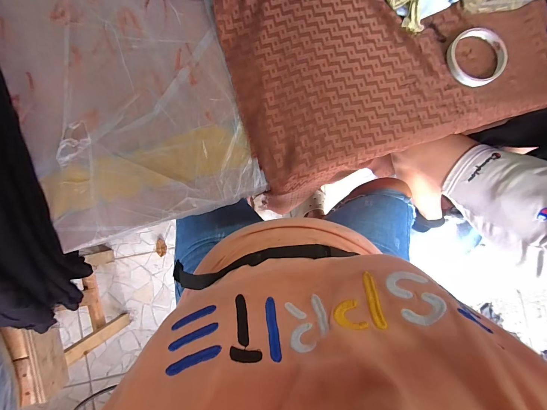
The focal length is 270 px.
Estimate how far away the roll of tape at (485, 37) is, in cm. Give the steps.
Edge pixels: (445, 57), (508, 57)
Actual size: about 9.3 cm
Apparent size = 508 - 445 = 63 px
Depth = focal length * actual size / apparent size = 270 * 9.3 / 63 = 39.9 cm
